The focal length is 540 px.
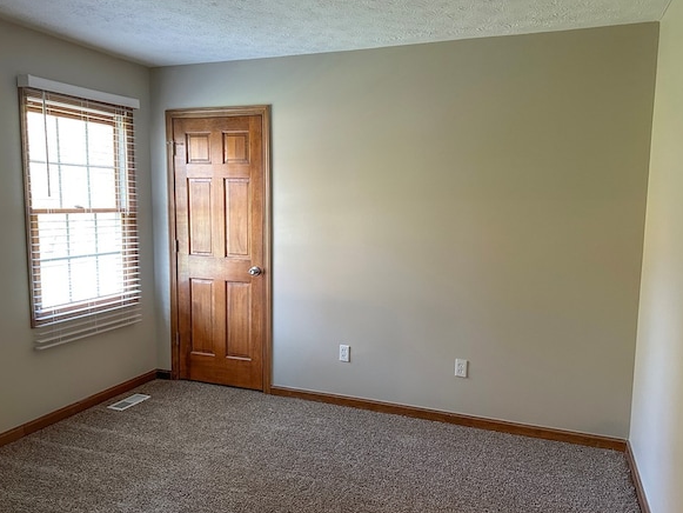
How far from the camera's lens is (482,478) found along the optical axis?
9.17 ft

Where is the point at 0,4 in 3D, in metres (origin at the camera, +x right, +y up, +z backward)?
(-1.71, 1.26, -2.69)

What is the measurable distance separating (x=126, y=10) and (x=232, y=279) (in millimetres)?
1902

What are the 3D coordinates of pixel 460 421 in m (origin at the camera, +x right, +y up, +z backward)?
(0.76, -1.06, -3.44)

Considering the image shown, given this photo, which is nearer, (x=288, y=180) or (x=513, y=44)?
(x=513, y=44)

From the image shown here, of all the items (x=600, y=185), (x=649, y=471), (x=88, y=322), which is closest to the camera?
(x=649, y=471)

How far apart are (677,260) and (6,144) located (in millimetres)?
3413

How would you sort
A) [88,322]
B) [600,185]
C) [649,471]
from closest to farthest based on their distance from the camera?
[649,471]
[600,185]
[88,322]

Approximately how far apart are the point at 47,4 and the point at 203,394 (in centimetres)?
262

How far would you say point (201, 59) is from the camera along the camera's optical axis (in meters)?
3.77

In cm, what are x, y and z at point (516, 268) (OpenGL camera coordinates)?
(105, -7, -322)

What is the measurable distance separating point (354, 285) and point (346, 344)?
0.42 meters

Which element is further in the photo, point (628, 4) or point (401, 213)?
point (401, 213)

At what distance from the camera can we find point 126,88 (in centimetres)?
384

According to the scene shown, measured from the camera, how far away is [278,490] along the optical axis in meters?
2.65

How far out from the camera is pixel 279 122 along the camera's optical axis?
372 cm

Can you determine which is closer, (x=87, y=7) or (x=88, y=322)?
(x=87, y=7)

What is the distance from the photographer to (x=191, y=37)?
3213mm

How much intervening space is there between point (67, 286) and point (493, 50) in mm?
3009

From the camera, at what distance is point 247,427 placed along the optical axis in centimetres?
337

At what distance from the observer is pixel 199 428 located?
3.33 meters

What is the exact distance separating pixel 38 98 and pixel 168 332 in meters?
1.92

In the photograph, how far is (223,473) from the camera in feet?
9.18
